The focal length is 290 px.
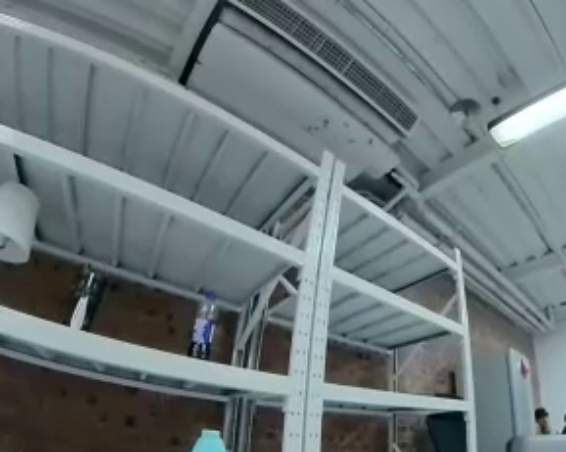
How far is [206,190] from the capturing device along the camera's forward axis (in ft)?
4.94

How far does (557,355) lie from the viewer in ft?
9.85

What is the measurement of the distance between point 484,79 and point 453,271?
1.28m

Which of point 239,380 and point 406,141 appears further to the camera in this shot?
point 406,141

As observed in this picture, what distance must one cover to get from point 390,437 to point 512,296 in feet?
8.62

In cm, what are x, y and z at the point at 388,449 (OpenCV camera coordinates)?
(57.4, 137.4, 140.5)

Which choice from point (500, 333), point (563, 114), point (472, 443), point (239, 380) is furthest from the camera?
point (500, 333)

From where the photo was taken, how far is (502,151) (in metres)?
1.72

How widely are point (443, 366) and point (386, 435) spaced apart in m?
0.94

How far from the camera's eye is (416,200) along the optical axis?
212.0 cm

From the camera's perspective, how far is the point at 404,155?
2269mm

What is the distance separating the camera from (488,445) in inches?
53.01

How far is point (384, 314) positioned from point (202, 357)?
2.747 ft

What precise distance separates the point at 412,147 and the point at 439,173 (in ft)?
0.95

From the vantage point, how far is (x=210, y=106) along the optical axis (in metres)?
1.14

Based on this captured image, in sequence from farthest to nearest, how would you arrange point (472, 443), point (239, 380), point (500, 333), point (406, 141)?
point (500, 333) > point (406, 141) > point (472, 443) > point (239, 380)

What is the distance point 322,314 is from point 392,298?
37.5cm

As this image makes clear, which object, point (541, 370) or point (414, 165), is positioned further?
point (541, 370)

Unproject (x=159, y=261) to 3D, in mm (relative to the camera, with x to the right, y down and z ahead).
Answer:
(-488, 119, 1229)

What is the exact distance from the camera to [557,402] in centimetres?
259.0

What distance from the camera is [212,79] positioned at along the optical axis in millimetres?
1810

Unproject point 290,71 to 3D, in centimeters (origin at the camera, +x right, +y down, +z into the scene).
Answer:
(0.3, -84.2, 168.6)

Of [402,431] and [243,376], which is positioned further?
[402,431]
